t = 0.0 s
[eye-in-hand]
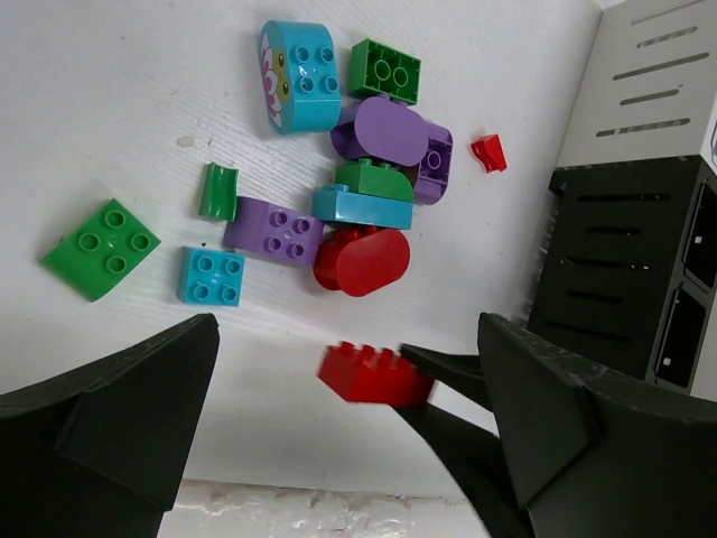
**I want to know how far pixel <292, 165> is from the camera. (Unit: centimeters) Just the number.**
28.8

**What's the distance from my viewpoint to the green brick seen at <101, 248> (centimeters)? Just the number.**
21.5

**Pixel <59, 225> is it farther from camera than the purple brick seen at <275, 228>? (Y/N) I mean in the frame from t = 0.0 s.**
N.

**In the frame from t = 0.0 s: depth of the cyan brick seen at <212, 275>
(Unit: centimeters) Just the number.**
24.9

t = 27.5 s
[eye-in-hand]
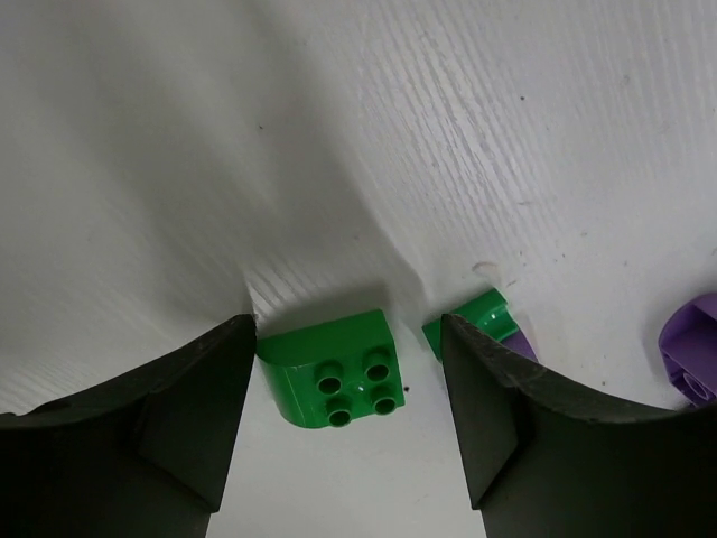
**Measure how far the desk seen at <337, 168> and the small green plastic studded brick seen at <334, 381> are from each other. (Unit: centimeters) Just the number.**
6.7

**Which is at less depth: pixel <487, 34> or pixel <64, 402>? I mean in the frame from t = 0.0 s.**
pixel <64, 402>

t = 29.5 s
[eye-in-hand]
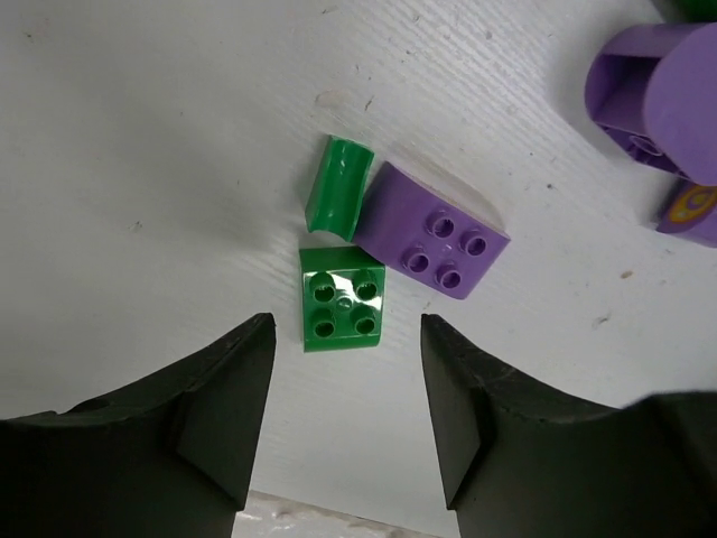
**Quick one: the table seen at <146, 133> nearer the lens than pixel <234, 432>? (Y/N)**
N.

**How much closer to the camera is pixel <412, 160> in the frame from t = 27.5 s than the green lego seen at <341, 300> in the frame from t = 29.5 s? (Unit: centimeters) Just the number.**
3.8

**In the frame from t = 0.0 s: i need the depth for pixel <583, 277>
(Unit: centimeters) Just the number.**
39.4

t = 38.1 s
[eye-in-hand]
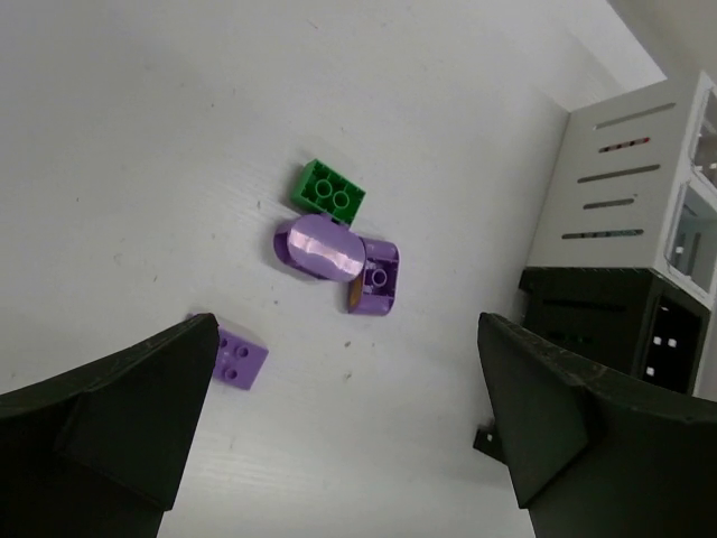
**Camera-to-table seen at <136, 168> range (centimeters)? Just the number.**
27.9

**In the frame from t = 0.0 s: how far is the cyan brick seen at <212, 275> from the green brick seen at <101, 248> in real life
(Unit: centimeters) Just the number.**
5.7

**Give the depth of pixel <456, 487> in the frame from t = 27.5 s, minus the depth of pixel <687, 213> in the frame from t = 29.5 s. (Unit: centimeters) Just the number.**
3.7

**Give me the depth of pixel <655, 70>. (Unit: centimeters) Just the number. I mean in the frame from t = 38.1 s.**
57.4

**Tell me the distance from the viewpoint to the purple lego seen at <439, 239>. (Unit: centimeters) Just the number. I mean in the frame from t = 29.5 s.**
16.1

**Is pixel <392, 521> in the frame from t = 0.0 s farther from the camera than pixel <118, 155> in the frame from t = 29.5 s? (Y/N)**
Y.

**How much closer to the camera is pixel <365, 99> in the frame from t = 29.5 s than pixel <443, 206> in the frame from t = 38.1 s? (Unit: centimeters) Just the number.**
25.0

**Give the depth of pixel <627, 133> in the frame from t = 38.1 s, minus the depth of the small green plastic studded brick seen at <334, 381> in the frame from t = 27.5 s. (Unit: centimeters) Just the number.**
27.0

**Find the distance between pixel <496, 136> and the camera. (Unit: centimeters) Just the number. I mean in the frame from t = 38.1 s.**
43.3

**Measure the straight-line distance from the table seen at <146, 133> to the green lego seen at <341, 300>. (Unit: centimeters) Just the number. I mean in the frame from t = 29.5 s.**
8.9

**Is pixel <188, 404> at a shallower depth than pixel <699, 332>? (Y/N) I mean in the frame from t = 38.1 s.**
Y.

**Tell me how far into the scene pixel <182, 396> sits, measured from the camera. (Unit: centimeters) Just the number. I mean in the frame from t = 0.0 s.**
12.3

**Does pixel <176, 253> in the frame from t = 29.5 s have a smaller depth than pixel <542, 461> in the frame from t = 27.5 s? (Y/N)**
N.

